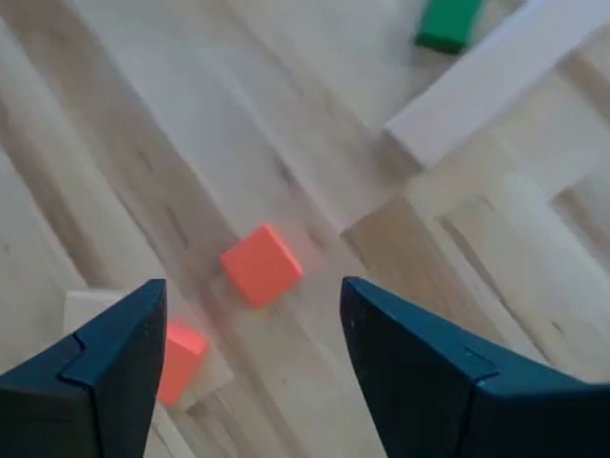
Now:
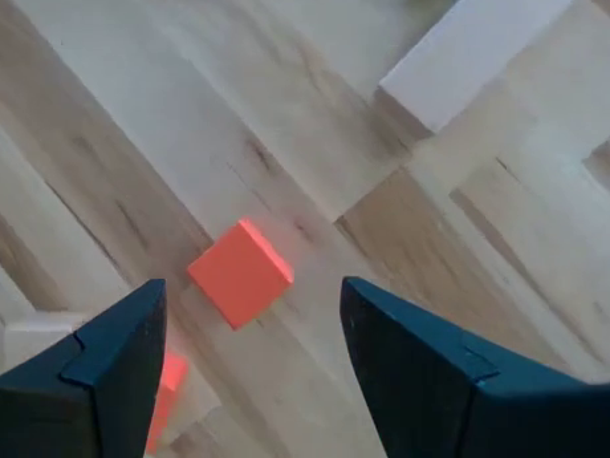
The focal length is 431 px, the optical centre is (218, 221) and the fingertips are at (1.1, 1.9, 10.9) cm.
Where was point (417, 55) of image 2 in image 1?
[418, 105]
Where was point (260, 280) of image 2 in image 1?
[277, 273]
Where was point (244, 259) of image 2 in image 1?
[265, 253]
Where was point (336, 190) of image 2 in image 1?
[343, 208]
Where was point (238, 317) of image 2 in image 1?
[257, 300]
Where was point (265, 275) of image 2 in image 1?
[281, 269]
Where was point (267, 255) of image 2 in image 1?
[284, 253]
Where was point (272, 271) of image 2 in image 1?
[288, 266]
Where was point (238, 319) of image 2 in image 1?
[257, 301]
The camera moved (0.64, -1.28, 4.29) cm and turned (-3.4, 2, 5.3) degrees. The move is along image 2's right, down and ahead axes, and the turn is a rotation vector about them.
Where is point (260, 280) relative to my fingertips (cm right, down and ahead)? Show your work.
In image 1: (277, 273)
Lens distortion: small
Without the rotation = (277, 273) rotated by (3.4, -2, -5.3) degrees = (265, 242)
Disparity in y = 242 - 280 = -38 px
Pixels from centre = 242 - 221 = 21 px
Depth = (focal length · move down - pixels from centre · move ahead) / disparity = (431 · (-1.28) - 21 · 4.29) / (-38) = (-551.68 - 90.09) / (-38) = -641.77 / (-38) = 16.9 cm
Right of the camera = (x - centre x) · depth / focal length = (260 - 218) · 16.9 / 431 = 1.6 cm
Down from the camera = (y - centre y) · depth / focal length = (280 - 221) · 16.9 / 431 = 2.3 cm
From the fingertips = (right, down, depth) - fingertips = (1.6, 2.3, 16.9) - (1.1, 1.9, 10.9) = (0.5, 0.4, 6.0) cm
Between the fingers? no
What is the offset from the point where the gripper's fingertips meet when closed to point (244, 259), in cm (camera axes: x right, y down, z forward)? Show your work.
In image 1: (265, 253)
Lens distortion: small
Without the rotation = (265, 253) rotated by (3.4, -2, -5.3) degrees = (251, 224)
Disparity in y = 224 - 259 = -35 px
Pixels from centre = 224 - 221 = 3 px
Depth = (focal length · move down - pixels from centre · move ahead) / disparity = (431 · (-1.28) - 3 · 4.29) / (-35) = (-551.68 - 12.87) / (-35) = -564.55 / (-35) = 16.1 cm
Right of the camera = (x - centre x) · depth / focal length = (244 - 218) · 16.1 / 431 = 1.0 cm
Down from the camera = (y - centre y) · depth / focal length = (259 - 221) · 16.1 / 431 = 1.4 cm
From the fingertips = (right, down, depth) - fingertips = (1.0, 1.4, 16.1) - (1.1, 1.9, 10.9) = (-0.1, -0.5, 5.2) cm
Between the fingers? no
